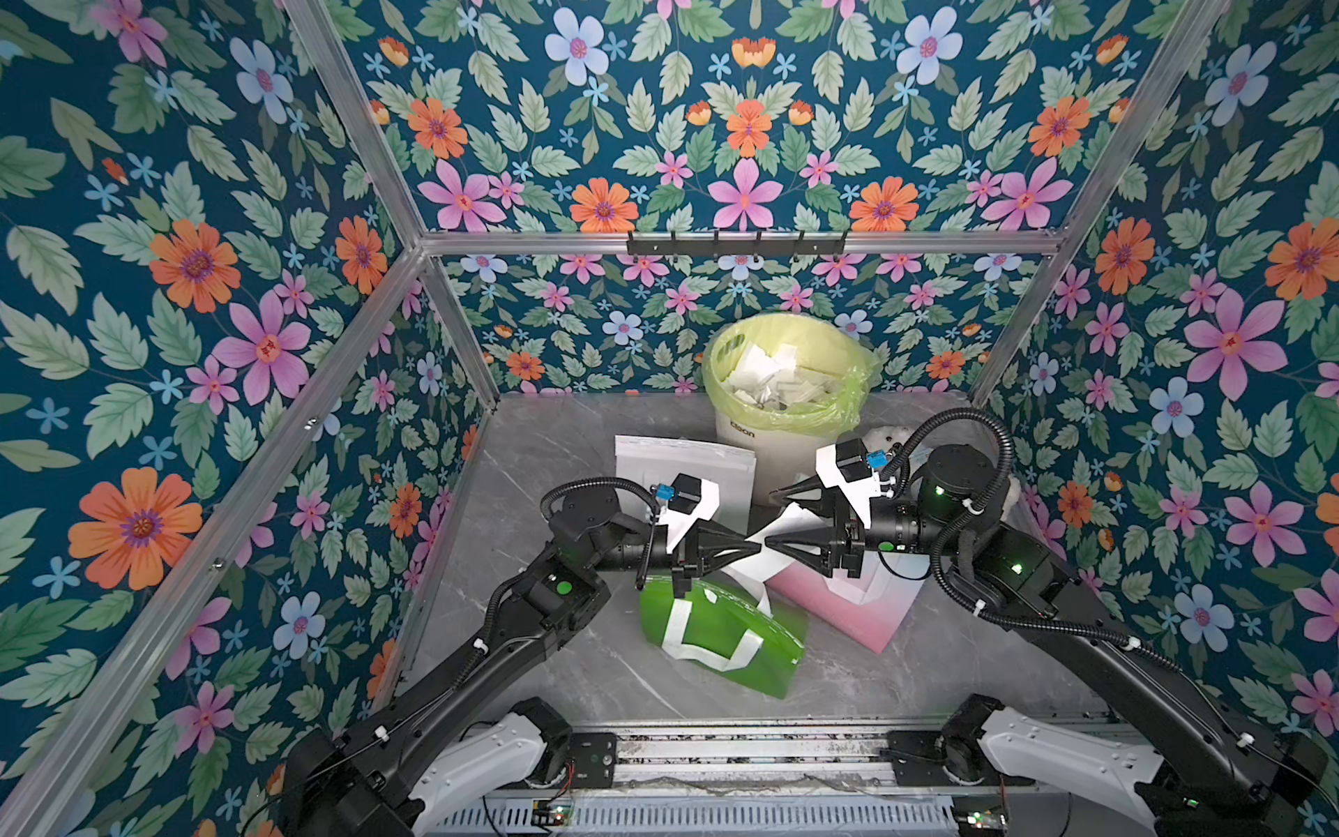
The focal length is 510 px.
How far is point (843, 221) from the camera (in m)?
0.934
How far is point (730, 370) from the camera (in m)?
0.987
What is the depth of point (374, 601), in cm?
86.6
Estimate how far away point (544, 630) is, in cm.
50.5
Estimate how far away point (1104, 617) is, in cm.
45.0
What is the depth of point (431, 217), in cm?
92.7
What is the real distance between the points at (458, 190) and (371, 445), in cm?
46.3
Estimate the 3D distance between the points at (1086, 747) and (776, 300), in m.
0.850
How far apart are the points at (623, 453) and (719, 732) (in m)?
0.457
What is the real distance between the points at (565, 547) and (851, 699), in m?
0.552
